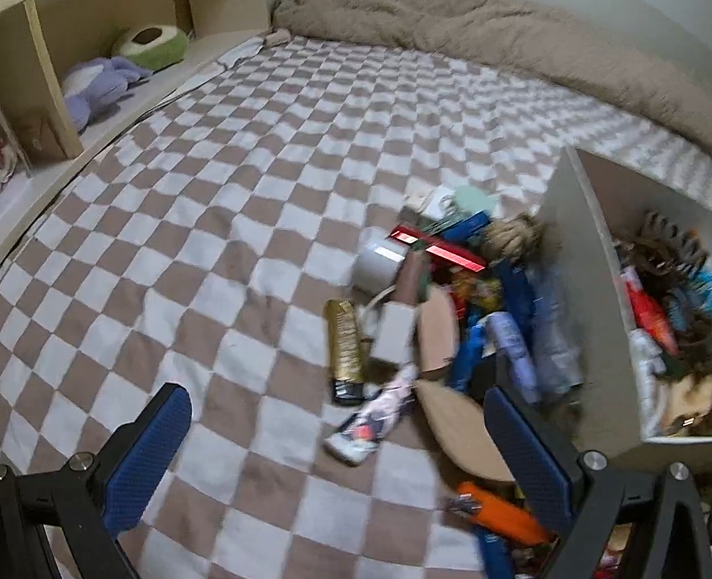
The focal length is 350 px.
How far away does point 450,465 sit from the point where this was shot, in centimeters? 20.0 cm or so.
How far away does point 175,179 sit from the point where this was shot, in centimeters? 34.6 cm or so.
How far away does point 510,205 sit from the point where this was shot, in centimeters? 37.4 cm or so.
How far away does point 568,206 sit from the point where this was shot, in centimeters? 24.2 cm or so.
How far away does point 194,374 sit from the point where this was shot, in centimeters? 21.4 cm or so.
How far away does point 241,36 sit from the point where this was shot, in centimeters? 68.8 cm or so.
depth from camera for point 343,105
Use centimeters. About 49.7 cm.
